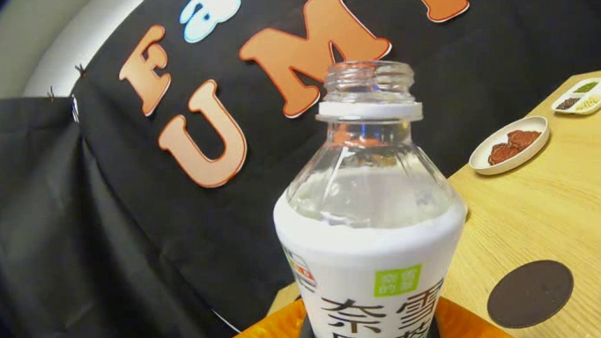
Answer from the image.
<question>the camera and the oval white dish @ (509, 144) less than 40 centimeters apart?</question>
<answer>no</answer>
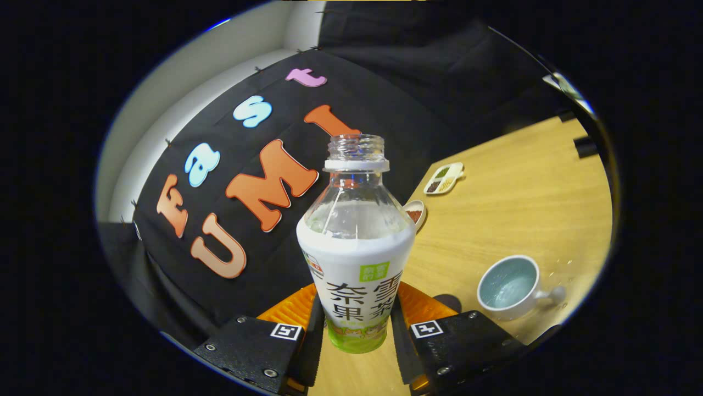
<question>the camera and the small white bowl @ (416, 213) less than 40 centimeters apart?</question>
<answer>no</answer>
